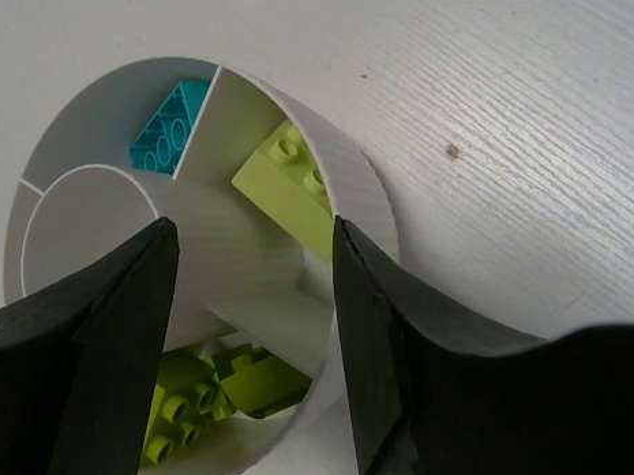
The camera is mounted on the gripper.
If the cyan lego at (157, 149) and the lime green lego at (281, 178) swapped places, which one would move rightward in the picture, the cyan lego at (157, 149) or the lime green lego at (281, 178)?
the cyan lego

Putting the lime green lego at (281, 178) and the cyan lego at (157, 149) in a lunchbox without changing their sideways order in the image, on which side does the lime green lego at (281, 178) end up: left or right?
right

